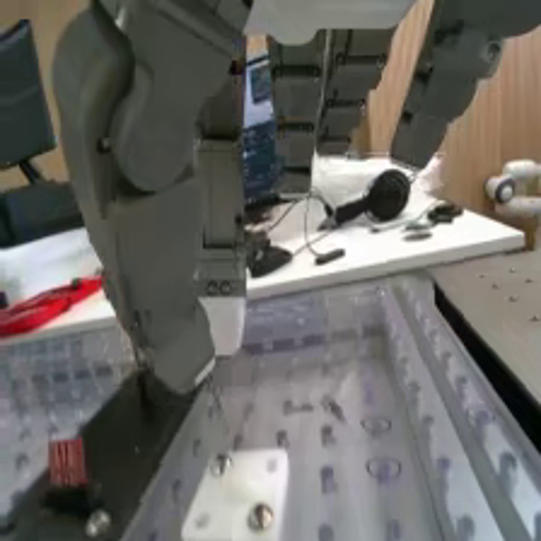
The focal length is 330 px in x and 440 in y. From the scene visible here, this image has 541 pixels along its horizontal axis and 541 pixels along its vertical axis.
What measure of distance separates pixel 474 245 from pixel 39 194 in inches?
51.93

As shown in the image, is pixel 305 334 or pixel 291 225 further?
pixel 291 225

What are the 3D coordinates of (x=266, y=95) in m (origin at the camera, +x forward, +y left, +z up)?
(0.937, 0.020, 0.372)

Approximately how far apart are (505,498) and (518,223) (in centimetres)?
258.8

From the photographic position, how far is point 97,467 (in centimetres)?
17.5

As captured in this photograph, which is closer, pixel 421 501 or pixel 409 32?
pixel 421 501

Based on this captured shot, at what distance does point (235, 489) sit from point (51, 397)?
0.722 feet

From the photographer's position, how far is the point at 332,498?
0.448 ft

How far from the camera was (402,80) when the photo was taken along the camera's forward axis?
2156mm

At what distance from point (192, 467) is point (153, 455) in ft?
0.073

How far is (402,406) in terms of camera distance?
17.4 cm

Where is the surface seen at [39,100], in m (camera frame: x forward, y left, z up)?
(1.114, 0.795, 0.433)

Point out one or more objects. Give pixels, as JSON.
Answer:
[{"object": "clear wall", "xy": [464, 399]}]

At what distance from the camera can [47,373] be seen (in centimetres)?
32.4

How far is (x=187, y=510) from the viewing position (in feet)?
0.480

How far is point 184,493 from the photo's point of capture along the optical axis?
0.508 feet

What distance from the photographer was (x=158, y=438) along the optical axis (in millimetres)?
185

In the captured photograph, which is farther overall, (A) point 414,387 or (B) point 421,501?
(A) point 414,387
